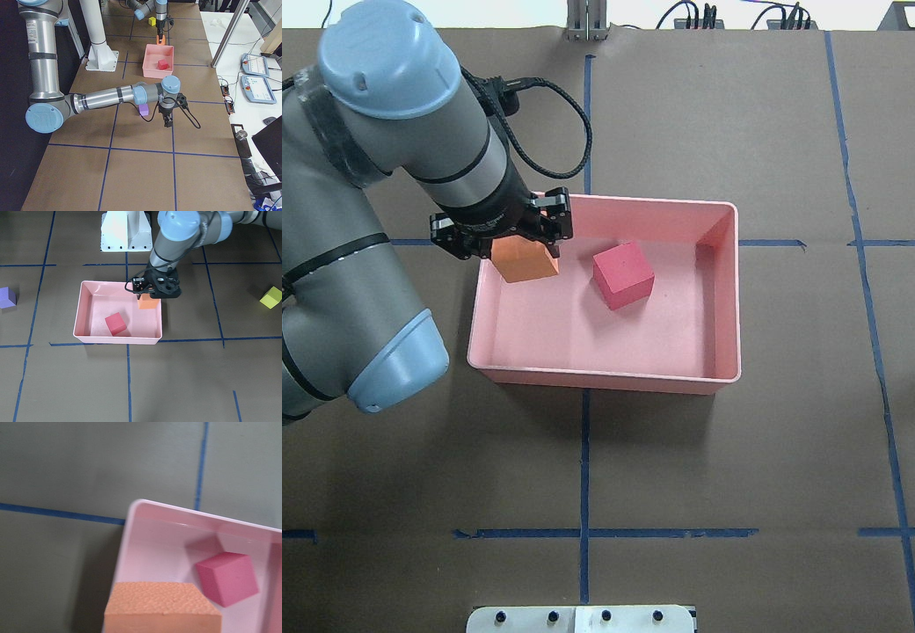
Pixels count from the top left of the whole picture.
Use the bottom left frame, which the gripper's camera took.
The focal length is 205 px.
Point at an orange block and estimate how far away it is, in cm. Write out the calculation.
Pixel: (163, 609)
Opposite edges: (106, 607), (214, 607)
Apparent size = 214 - 106 = 108 px
Actual size ≈ 5.8 cm
Depth = focal length * actual size / apparent size = 205 * 5.8 / 108 = 11.0 cm
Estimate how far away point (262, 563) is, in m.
0.38
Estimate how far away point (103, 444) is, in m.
0.33
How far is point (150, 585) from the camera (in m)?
0.14
